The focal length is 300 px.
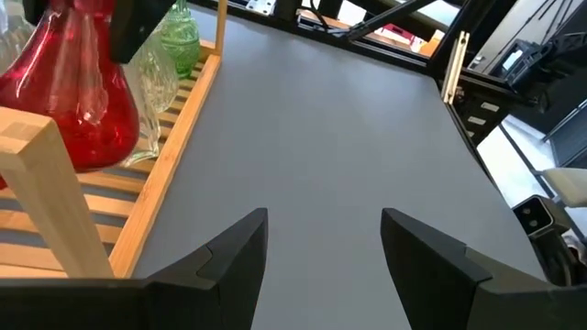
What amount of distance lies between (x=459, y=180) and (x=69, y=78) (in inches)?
18.43

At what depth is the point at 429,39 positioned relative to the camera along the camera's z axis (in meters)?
0.822

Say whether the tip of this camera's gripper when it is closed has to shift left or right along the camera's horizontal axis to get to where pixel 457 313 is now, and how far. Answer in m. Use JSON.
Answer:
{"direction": "right", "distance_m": 0.025}

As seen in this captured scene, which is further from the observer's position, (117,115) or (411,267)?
(117,115)

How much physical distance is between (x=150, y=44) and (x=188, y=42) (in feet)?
0.283

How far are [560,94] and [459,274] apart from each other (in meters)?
3.502

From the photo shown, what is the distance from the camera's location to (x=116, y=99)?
15.3 centimetres

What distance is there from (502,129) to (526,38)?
1.202 meters

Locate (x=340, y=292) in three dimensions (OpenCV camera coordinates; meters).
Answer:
(0.041, 0.114, 0.270)

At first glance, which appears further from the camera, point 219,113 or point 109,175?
point 219,113

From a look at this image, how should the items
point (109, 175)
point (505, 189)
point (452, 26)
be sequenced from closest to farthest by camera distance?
point (109, 175) → point (452, 26) → point (505, 189)

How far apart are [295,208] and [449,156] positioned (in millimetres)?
302

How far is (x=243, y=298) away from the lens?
75mm

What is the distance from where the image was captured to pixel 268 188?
331mm

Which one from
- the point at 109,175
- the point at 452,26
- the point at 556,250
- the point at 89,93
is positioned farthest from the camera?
the point at 452,26

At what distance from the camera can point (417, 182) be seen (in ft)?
1.347

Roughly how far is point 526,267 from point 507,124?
300.0cm

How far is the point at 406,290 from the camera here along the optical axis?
0.086m

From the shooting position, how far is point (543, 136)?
9.157 ft

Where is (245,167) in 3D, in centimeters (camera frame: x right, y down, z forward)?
(-5.8, -0.1, 34.2)

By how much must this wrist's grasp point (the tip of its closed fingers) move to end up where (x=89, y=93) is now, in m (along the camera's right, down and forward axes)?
(-0.113, -0.056, 0.036)

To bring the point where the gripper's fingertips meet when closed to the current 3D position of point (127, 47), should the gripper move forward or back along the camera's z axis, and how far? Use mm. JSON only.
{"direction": "forward", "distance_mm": 40}

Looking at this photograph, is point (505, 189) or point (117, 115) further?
point (505, 189)

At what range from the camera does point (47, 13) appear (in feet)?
0.453

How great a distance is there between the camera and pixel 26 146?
0.317ft

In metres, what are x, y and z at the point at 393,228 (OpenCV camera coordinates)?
(0.031, 0.019, 0.095)

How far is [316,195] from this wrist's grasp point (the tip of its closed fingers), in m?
0.234
